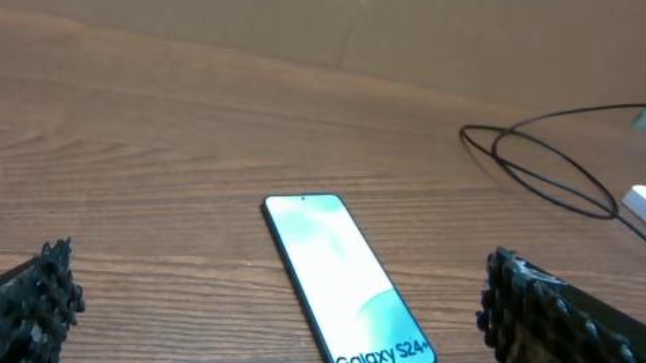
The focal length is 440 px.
[request] So how far away from us is the phone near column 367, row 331 in this picture? Tell me briefly.
[reply] I'd say 0.286 m.
[request] Shift needed to aim at the phone, excluding any forward motion? Use a full sentence.
[reply] Move the gripper 0.056 m to the right and 0.177 m down.
